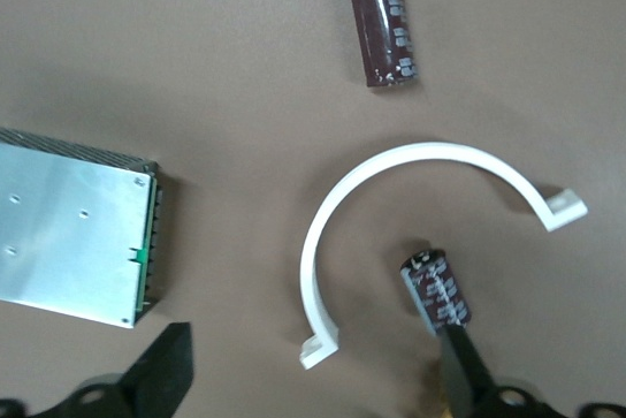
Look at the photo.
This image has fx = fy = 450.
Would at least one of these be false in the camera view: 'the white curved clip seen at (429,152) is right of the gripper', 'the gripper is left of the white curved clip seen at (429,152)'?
no
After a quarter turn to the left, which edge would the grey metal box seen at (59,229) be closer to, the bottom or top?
bottom
